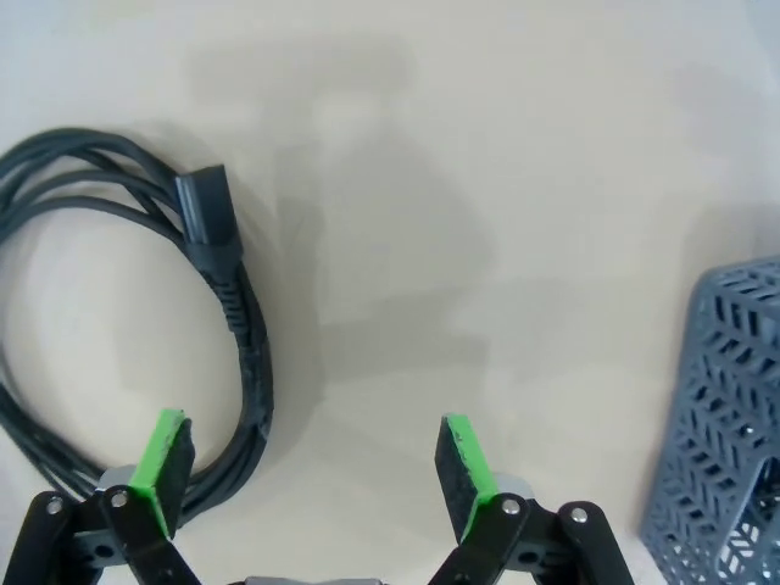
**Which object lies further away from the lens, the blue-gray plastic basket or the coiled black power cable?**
the blue-gray plastic basket

